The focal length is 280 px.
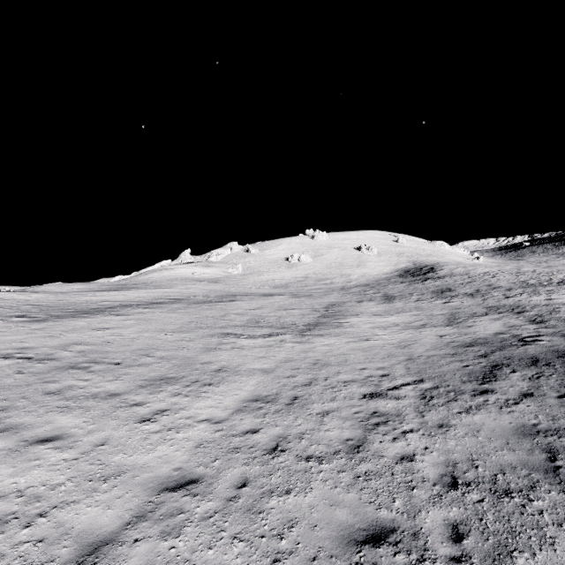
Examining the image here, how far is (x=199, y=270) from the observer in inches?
2739

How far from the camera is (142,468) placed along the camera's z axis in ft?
22.1

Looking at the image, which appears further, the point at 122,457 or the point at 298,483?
the point at 122,457

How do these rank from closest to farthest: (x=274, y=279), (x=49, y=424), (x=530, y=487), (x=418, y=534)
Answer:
(x=418, y=534) → (x=530, y=487) → (x=49, y=424) → (x=274, y=279)

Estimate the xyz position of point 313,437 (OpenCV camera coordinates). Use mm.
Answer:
(872, 4310, 7859)

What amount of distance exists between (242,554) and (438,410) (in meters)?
7.10

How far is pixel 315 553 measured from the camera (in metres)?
4.70

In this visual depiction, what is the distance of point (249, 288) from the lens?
5306cm

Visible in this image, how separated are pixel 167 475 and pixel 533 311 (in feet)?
86.3

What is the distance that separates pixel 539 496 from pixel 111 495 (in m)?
8.68

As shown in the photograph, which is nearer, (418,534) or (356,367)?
(418,534)

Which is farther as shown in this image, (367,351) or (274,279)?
(274,279)

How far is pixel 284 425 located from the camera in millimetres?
8508

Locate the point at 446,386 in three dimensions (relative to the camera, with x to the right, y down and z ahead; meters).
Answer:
(6.19, 3.92, 10.67)

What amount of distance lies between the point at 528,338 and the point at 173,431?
18.1 metres

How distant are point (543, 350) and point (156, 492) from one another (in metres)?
16.9

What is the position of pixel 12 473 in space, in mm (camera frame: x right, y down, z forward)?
(-6120, 4337, 6410)

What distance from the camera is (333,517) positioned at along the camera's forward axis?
5348mm

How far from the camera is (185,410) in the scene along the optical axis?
30.4 ft

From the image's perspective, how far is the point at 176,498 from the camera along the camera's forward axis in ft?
19.4

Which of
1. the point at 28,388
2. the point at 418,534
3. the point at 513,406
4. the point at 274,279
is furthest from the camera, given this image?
the point at 274,279

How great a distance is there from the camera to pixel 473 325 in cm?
1916

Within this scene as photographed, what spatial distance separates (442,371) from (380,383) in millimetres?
3112
